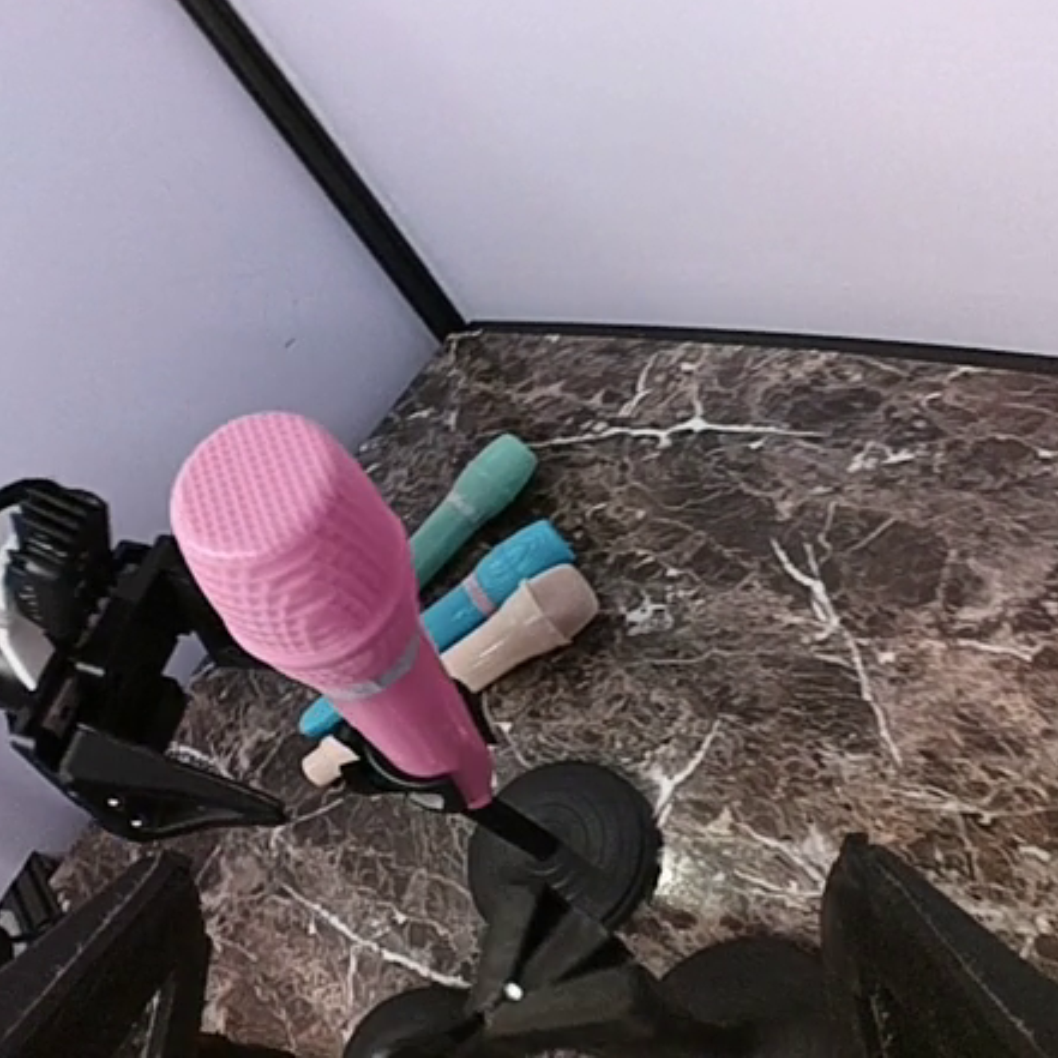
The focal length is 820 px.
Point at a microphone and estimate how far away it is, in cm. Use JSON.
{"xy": [286, 531], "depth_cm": 14.4}
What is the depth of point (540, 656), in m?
0.532
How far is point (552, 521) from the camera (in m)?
0.610
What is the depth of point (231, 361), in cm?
76.1
